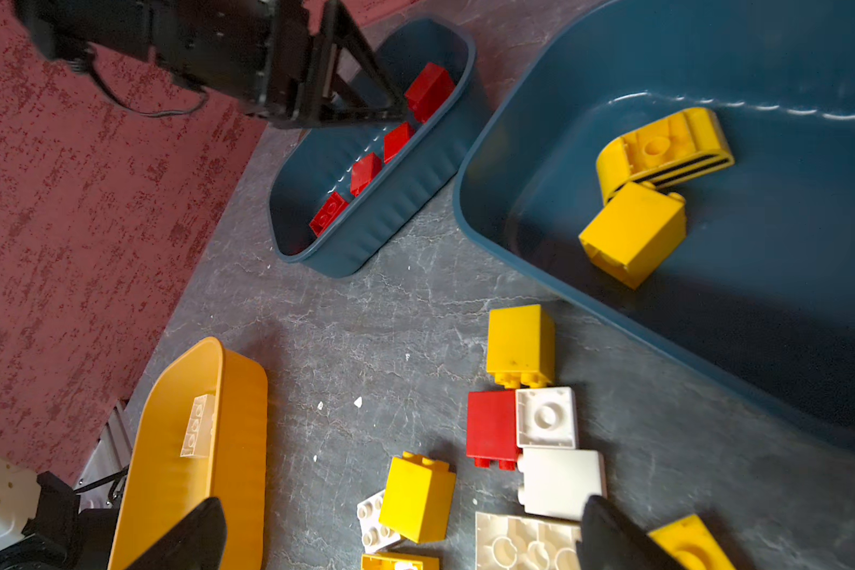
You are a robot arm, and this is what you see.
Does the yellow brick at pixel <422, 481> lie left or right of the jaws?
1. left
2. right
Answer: 2. right
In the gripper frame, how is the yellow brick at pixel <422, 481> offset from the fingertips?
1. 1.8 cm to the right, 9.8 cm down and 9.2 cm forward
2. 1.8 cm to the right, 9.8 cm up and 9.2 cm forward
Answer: 1. 1.8 cm to the right, 9.8 cm down and 9.2 cm forward
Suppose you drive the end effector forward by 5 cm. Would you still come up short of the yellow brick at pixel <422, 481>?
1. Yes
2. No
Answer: 1. Yes
